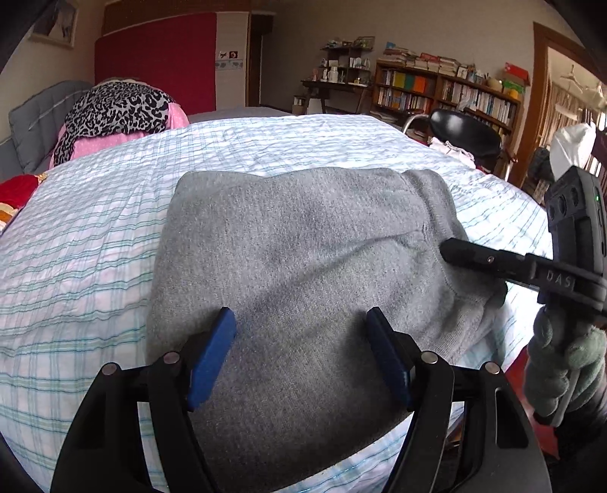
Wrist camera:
i need the depth for the point at <437, 253>
No need to be exact.
154 millimeters
Let me check the distance from the point at <213, 226> to the point at <315, 75>. No need to be exact.
3555 millimeters
Is distance camera to the point at <387, 422> smaller than 200 millimeters? True or false?
true
How far into the scene is the point at <227, 104>, counting from the camera? No need to be exact.
3083 millimeters
Give the 3D distance separating the point at <387, 422> and the point at <372, 184>. No need to be exact.
161 millimeters
How far from the camera would you say the point at <226, 237> is? No need to be exact.
131 millimeters
Does the point at <315, 75> or the point at <213, 226> sit farther from the camera?
the point at <315, 75>
